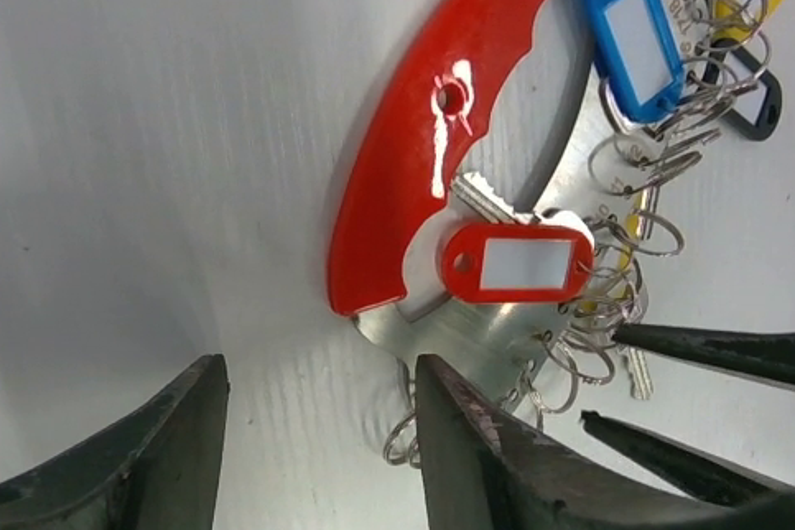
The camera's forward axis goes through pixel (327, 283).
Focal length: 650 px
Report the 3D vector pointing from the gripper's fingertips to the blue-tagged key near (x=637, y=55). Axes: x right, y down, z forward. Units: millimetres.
(89, -83, 28)
